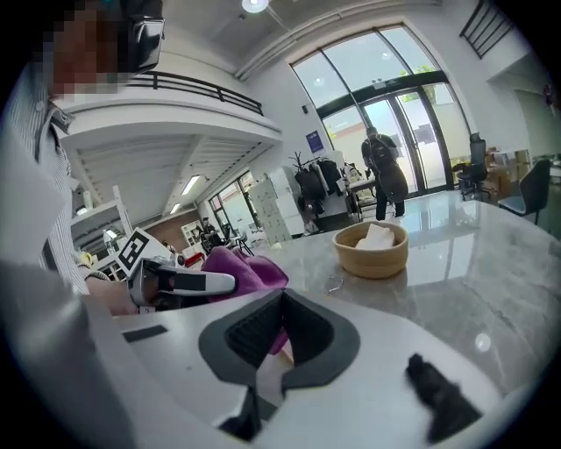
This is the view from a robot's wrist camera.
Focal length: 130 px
[request] Between the spot at [261, 107] and the cloth seen at [250, 271], how far is it? No need to be exact.
[reply] Around 14 ft.
[request] Between the spot at [190, 124] and the spot at [198, 264], how far is it? No need to be exact.
[reply] Around 11 ft.
[request] Between the spot at [235, 214] and the spot at [211, 269], how far is it? No need to be exact.
[reply] Around 18 ft.
[request] Between the spot at [240, 141] and the spot at [340, 250], how far is it? No need to be exact.
[reply] Around 11 ft.
[request] What depth would a depth sensor at the camera report for the spot at [261, 107]? No need to be exact.
[reply] Around 10 ft.
